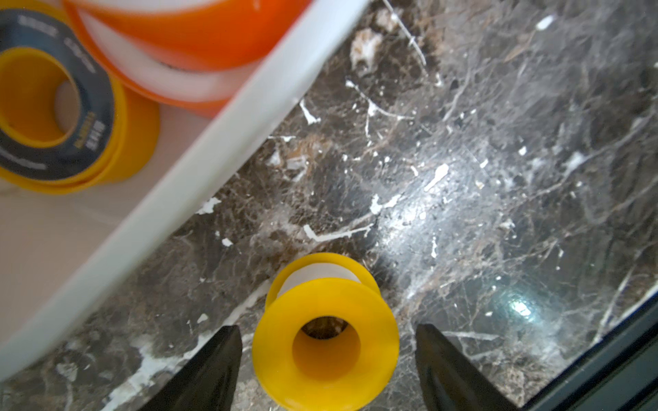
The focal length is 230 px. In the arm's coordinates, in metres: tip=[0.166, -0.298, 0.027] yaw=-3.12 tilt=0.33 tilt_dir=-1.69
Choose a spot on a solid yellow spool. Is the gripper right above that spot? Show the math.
Solid yellow spool: at (330, 374)
Going straight down, the gripper lands at: (324, 307)
Error right in the image ≈ 0.001 m
Error up in the image ≈ -0.015 m
Image right, in the arm's axes = (cos(yaw), sin(yaw)) = (cos(-3.12), sin(-3.12)) = (-1.000, -0.022)
Image up, in the arm's axes = (-sin(yaw), cos(yaw)) = (0.022, -1.000)
Move = error right * image right + error up * image up = 0.001 * (-1.000, -0.022) + (-0.015) * (0.022, -1.000) = (-0.001, 0.015) m
Target = tip + move = (0.166, -0.298) + (-0.001, 0.015) = (0.165, -0.283) m
Length of the move = sqrt((-0.001)^2 + 0.015^2) = 0.015 m
Lined up (within 0.02 m)? 0.015 < 0.02, so yes
